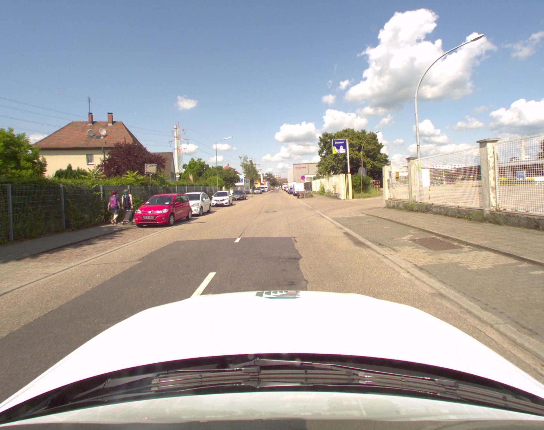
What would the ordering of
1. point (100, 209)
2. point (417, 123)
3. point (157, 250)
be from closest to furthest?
point (157, 250) < point (417, 123) < point (100, 209)

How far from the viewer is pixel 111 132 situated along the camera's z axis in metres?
34.1

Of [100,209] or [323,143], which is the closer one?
[100,209]

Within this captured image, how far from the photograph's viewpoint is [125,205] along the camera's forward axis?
13.3m

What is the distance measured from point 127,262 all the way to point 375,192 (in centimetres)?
2856

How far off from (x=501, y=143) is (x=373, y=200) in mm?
15346

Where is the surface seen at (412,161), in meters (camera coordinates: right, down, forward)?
(6.49, -2.44, 12.28)

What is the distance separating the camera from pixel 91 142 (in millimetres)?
32320

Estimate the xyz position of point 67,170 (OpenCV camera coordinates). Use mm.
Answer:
(-22260, -4812, 29541)

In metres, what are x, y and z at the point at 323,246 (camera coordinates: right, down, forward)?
(1.33, 0.77, 7.09)

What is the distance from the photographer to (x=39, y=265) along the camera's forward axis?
6673mm

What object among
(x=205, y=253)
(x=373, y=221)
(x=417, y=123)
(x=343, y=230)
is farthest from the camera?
(x=417, y=123)

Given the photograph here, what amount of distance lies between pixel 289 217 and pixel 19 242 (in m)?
10.4

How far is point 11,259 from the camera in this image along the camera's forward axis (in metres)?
7.30

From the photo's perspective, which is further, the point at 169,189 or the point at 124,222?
the point at 169,189

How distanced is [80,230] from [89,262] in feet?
20.3

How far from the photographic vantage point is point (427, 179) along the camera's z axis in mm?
13139

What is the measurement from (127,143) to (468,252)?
1223 inches

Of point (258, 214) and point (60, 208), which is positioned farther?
point (258, 214)

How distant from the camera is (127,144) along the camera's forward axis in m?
28.7

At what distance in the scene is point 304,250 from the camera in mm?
6875

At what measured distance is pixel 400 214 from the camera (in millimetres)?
11500

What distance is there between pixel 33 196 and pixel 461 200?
1549cm
